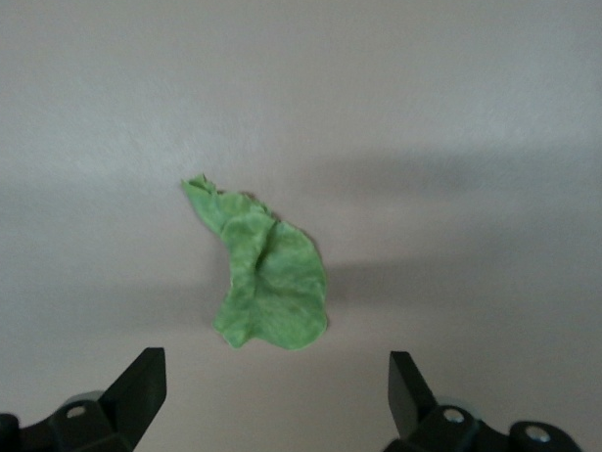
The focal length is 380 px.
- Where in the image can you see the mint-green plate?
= No mint-green plate visible
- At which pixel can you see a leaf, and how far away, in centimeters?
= (269, 277), 27.5 centimeters
